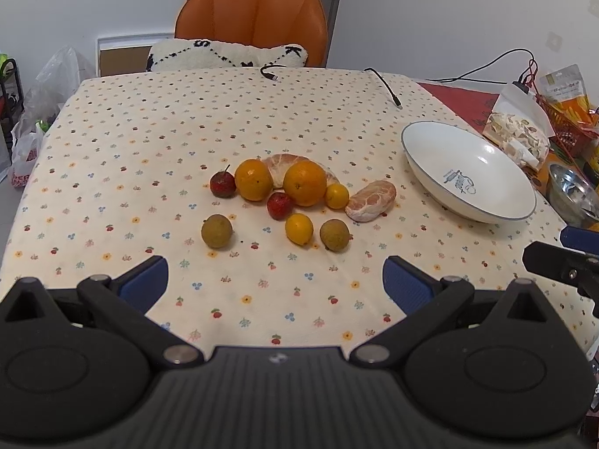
Could you tell me the width of the round brown-green fruit at (216, 231) (cm)?
Answer:
2.6cm.
I'm wondering whether the small yellow fruit at (299, 225) is less wide than 4cm.
Answer:
Yes.
distance camera the red fruit at (279, 205)
[cm]
Answer:
29.4cm.
Let me check the distance from the small yellow fruit at (299, 225) to the round brown-green fruit at (216, 231). [cm]
Answer:
7.0cm.
What's the depth to the white bowl at (465, 171) (cm)?
Answer:
41.0cm.
i need the depth for the small yellow fruit at (299, 225)
[cm]
Answer:
27.4cm.
